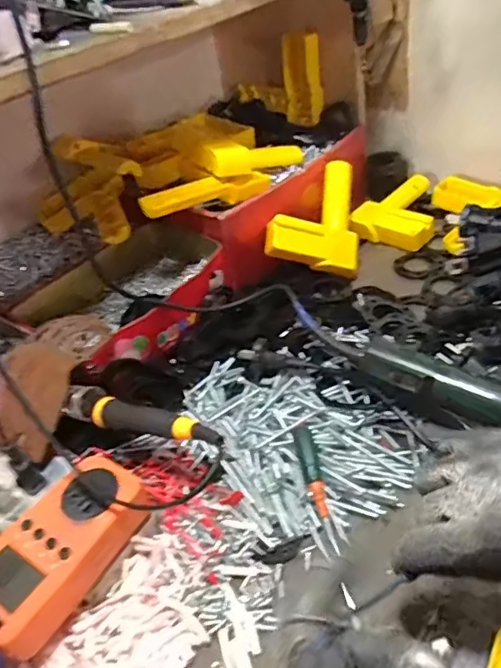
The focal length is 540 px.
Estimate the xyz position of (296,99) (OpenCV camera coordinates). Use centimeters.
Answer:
(6.4, -33.1, 75.7)

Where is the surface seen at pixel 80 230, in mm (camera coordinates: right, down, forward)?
(-212, -130, 670)

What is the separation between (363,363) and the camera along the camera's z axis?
0.457 metres

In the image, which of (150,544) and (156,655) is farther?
(150,544)

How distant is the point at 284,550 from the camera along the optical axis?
1.283 ft

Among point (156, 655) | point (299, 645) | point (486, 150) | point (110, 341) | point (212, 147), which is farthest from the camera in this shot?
point (486, 150)

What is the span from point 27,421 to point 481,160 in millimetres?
629

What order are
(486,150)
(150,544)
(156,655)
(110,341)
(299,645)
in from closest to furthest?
(299,645), (156,655), (150,544), (110,341), (486,150)

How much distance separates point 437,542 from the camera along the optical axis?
0.269 m

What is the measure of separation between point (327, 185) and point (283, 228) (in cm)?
10.9

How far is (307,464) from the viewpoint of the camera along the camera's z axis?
414 millimetres

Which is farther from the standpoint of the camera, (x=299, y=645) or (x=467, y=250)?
(x=467, y=250)

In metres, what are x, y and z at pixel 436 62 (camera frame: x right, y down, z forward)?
(0.232, -0.339, 0.669)

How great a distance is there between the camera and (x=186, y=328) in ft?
1.847

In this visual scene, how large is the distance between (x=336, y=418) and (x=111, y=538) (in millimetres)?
202

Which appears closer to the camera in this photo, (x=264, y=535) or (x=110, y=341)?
(x=264, y=535)

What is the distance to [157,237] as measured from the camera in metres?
0.647

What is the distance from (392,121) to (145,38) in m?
0.434

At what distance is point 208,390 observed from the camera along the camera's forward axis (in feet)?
1.663

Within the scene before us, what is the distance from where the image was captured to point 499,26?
1.968 feet

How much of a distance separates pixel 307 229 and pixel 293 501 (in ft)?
1.057

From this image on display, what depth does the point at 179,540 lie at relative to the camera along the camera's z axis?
39.2 centimetres

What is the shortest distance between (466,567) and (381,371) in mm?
205
